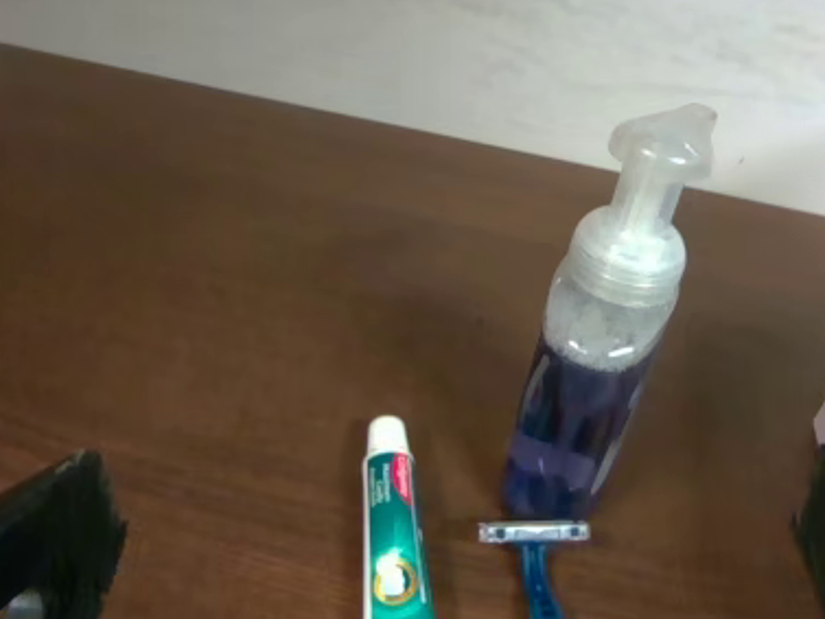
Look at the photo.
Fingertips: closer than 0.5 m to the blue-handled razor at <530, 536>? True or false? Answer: True.
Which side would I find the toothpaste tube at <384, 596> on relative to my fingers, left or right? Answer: Hmm, left.
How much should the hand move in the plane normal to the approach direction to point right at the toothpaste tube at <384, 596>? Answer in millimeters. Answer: Move the gripper 28 mm left and 148 mm down.
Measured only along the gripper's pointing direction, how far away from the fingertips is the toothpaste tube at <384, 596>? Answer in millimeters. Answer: 94 mm forward.
